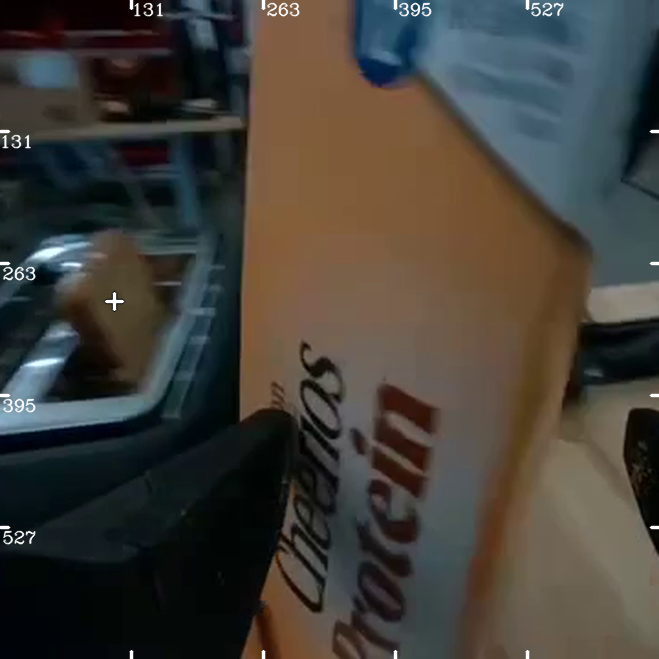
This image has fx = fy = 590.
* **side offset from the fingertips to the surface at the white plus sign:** 139 millimeters left
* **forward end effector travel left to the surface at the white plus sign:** 141 millimeters
